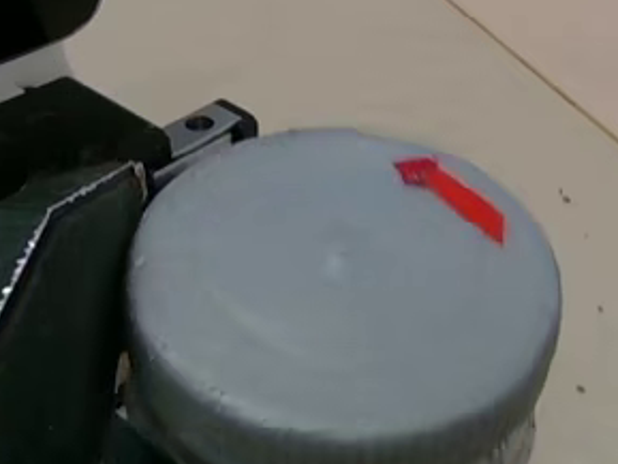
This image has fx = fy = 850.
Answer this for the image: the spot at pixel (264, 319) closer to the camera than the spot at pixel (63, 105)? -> Yes
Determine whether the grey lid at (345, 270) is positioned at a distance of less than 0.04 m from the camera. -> No
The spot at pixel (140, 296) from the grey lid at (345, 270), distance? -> Approximately 0.020 m
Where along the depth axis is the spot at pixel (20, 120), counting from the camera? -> Approximately 0.148 m
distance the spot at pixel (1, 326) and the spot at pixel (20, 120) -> Approximately 0.090 m
